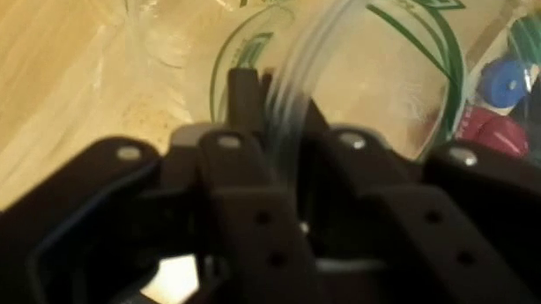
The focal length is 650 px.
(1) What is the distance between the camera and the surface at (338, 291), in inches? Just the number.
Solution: 3.8
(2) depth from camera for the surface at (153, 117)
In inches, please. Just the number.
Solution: 13.5
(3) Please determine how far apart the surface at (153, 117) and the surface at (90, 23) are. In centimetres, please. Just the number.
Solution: 6.3
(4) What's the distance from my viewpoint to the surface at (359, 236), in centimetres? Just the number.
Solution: 11.4
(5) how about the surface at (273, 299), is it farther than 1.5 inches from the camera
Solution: Yes
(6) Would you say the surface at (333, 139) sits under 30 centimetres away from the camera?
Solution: Yes
